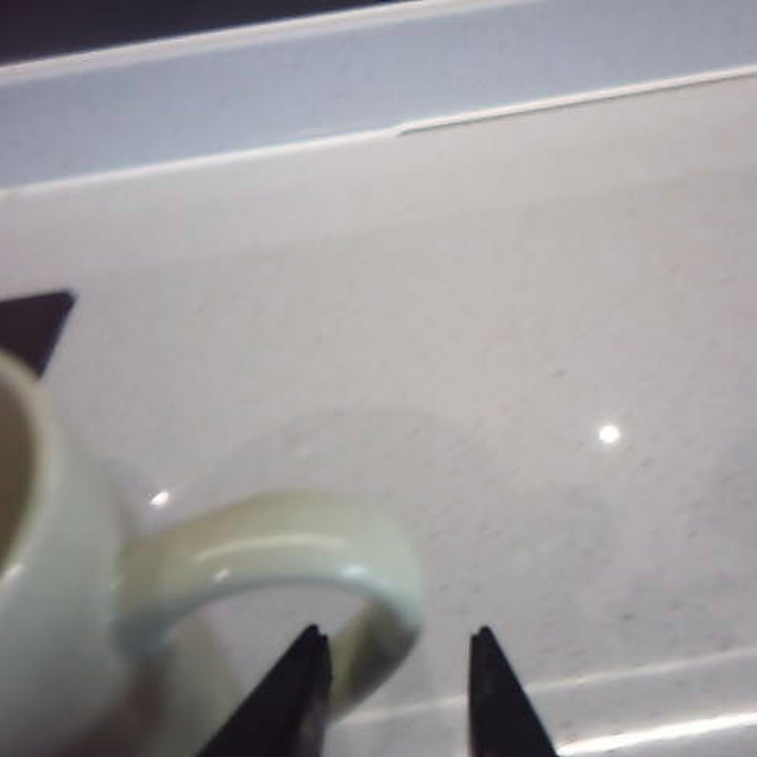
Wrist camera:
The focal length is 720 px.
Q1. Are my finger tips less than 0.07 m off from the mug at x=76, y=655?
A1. Yes.

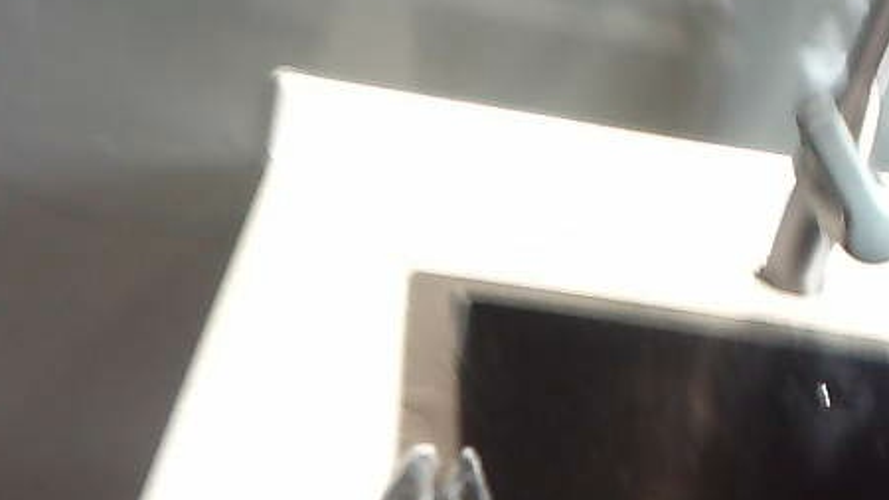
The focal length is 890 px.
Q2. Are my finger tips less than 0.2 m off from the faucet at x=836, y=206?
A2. No.

